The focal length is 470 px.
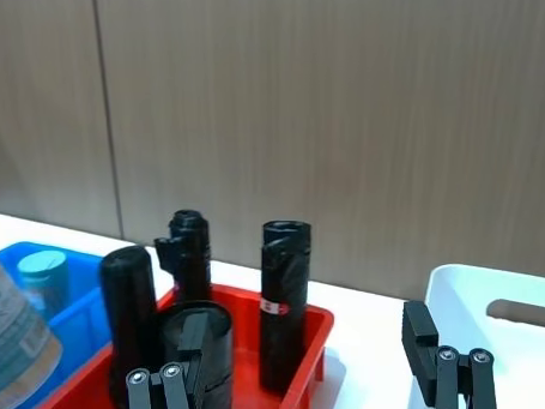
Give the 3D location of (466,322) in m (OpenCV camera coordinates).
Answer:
(0.196, 0.118, 0.473)

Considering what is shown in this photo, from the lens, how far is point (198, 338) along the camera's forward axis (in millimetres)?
150

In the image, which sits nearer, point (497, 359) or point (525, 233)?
point (497, 359)

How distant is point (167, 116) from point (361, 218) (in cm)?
30.3

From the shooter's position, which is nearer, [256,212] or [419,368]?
[419,368]

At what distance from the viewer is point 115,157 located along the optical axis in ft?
2.376

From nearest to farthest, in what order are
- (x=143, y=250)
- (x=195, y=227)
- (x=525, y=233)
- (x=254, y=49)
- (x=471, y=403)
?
(x=471, y=403), (x=143, y=250), (x=195, y=227), (x=525, y=233), (x=254, y=49)

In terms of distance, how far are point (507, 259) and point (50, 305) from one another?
525mm

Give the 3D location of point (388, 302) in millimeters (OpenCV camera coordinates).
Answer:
(151, 127, 614)

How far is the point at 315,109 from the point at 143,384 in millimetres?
477

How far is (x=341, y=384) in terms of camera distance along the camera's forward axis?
0.485 metres

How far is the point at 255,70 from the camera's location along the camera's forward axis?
58.6cm

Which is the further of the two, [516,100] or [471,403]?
[516,100]

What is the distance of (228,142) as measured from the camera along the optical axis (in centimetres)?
63.8

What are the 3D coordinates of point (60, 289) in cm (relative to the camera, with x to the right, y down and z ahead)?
(-23.6, 9.4, 54.4)

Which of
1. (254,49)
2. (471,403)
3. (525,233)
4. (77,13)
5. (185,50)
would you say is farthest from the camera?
(77,13)

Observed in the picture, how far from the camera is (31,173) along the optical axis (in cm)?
80.5

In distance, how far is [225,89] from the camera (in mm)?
612

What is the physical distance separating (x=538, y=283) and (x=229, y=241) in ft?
1.339

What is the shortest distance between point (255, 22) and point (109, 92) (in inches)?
10.05

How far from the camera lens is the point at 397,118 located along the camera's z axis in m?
0.539

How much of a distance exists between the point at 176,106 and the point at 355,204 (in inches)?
10.94

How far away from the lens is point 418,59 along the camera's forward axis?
50.5 cm
